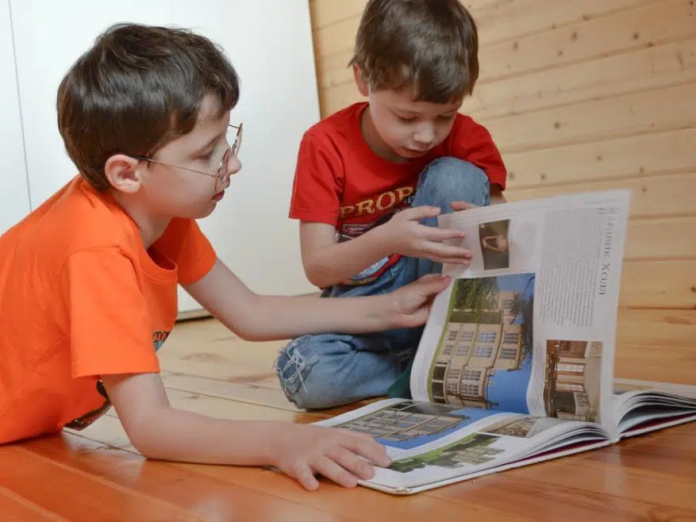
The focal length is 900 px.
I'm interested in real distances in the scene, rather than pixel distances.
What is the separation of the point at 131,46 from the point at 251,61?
1.88 meters

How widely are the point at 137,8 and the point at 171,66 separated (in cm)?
178

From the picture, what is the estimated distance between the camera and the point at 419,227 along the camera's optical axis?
1195 mm

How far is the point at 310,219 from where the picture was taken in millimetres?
1369

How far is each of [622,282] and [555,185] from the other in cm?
31

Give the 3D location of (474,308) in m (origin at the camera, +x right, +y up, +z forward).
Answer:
(0.17, -0.06, 1.20)

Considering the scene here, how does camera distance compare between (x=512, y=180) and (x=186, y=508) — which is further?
(x=512, y=180)

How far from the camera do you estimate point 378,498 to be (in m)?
0.86

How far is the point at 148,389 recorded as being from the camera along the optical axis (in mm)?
1012

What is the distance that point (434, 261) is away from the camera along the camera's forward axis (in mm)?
1294

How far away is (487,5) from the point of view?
2.47m

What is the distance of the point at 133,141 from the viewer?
1.09 m

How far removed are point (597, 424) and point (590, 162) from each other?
54.7 inches

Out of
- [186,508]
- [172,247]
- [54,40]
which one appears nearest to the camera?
[186,508]

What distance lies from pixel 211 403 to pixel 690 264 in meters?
1.21

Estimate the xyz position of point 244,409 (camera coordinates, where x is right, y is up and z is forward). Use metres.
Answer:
(-0.16, -0.23, 1.43)

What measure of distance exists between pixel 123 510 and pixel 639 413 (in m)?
0.58

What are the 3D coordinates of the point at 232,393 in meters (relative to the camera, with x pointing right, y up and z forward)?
(-0.20, -0.23, 1.57)

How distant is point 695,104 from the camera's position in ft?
6.69

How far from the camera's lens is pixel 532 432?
0.97 m

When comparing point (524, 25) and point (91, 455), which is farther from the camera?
point (524, 25)

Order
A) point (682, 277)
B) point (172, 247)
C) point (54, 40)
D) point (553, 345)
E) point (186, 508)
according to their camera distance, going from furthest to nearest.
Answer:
point (54, 40) > point (682, 277) > point (172, 247) > point (553, 345) > point (186, 508)

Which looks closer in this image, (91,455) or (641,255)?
(91,455)
